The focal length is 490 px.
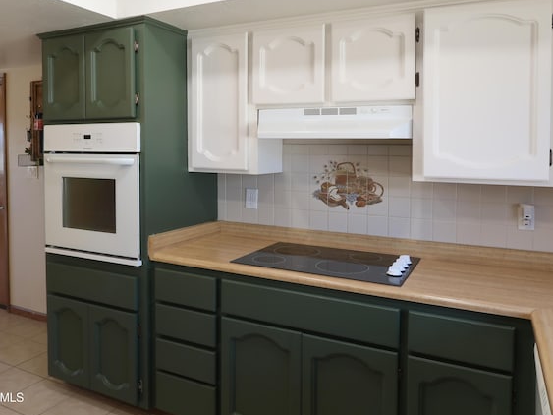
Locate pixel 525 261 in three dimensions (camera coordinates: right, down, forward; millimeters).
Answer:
(1140, 245, 2257)

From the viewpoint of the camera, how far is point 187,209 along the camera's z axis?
9.05ft

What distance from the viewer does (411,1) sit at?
6.92 ft

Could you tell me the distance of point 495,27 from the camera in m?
1.95

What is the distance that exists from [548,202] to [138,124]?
195 cm

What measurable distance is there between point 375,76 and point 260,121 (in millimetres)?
608

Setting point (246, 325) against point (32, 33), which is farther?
point (32, 33)

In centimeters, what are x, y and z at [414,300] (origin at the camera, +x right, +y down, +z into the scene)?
(52, 35, 184)

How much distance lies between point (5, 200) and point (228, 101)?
2.45 meters

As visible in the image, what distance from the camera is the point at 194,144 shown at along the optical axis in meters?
2.68

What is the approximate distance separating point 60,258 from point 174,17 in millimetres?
1439

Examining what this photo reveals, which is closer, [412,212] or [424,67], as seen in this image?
[424,67]

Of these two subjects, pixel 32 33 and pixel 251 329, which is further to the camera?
pixel 32 33

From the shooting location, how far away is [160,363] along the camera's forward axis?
2.47m

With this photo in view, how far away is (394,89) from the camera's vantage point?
84.5 inches

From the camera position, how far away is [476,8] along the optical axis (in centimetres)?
198

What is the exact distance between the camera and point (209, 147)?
264cm

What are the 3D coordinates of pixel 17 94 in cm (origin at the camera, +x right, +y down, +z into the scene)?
(-201, -87, 376)

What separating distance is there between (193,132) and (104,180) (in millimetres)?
535

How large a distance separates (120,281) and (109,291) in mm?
102

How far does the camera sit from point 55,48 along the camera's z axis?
103 inches
